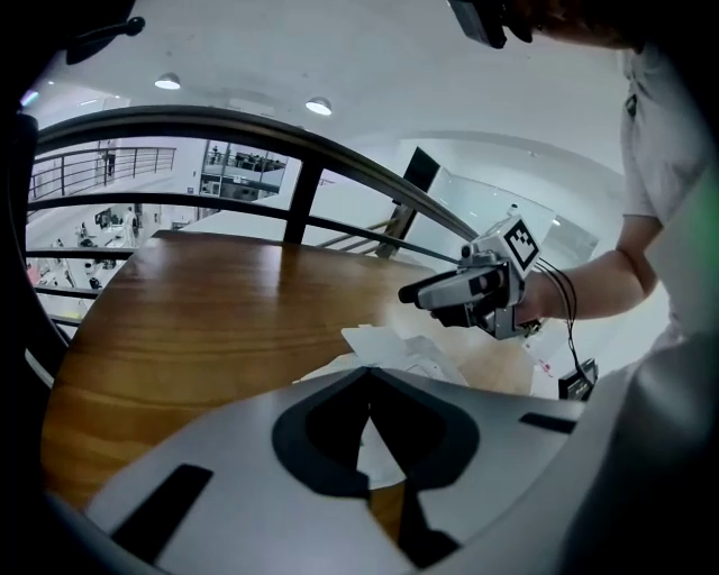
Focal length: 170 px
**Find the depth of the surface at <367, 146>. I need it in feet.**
10.5

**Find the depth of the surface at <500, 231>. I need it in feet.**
0.6

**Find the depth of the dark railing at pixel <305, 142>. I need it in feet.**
1.1

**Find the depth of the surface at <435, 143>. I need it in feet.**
9.1

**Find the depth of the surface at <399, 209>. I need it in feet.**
7.7

